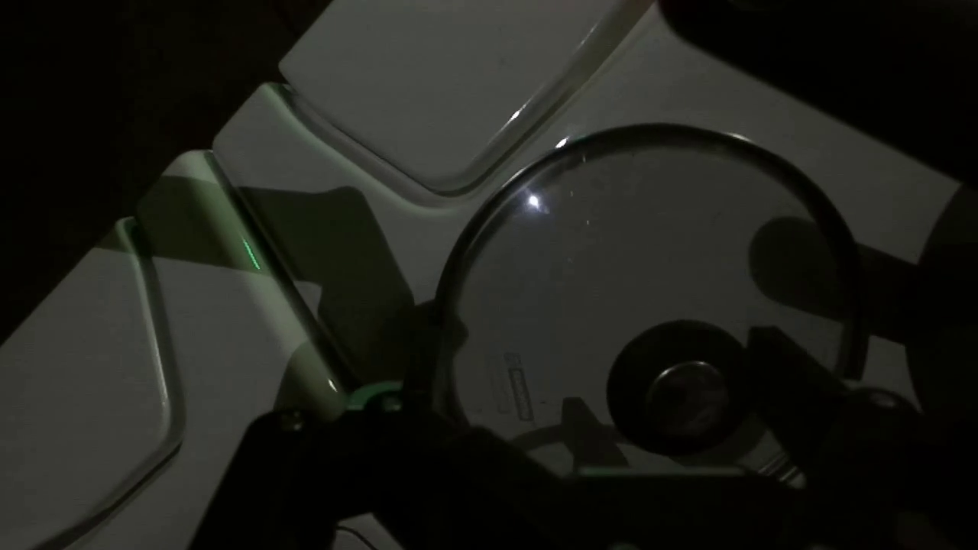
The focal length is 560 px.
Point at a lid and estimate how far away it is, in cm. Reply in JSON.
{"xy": [602, 300], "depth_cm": 25.2}
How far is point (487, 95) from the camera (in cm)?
25.7
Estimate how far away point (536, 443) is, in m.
0.27
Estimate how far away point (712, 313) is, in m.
0.25
